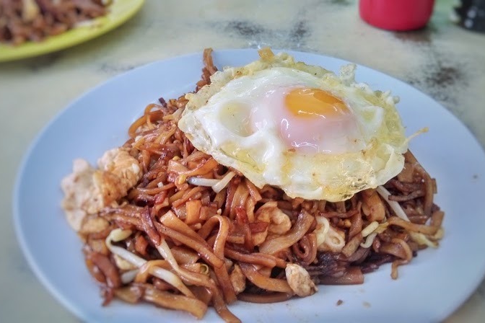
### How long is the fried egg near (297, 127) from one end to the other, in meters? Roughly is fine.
0.11 meters

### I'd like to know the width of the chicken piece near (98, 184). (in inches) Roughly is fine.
1 inch

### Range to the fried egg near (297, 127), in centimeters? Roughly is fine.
32 centimeters

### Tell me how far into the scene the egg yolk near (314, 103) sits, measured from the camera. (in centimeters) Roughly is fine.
33 centimeters

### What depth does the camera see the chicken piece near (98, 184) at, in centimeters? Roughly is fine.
30 centimeters

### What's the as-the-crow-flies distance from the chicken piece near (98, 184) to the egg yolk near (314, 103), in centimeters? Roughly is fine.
12 centimeters

